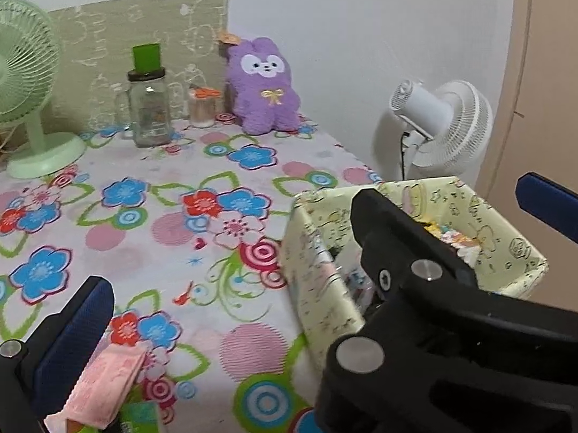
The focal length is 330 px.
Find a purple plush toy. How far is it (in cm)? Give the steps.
Pixel: (257, 73)
Edges: (234, 91), (291, 81)
Size in the image = sqrt((291 - 234)^2 + (91 - 81)^2) = 58 px
Physical size: about 11.9 cm
Depth = focal length * physical size / size in the image = 330 * 11.9 / 58 = 67.7 cm
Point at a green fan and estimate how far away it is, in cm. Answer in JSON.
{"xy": [2, 49], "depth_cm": 35.5}
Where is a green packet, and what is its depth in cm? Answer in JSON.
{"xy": [144, 430], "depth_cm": 16.9}
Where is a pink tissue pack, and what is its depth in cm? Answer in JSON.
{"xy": [100, 392], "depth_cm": 18.9}
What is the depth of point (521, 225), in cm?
94.5
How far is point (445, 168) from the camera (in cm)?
72.5
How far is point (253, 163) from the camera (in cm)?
54.5
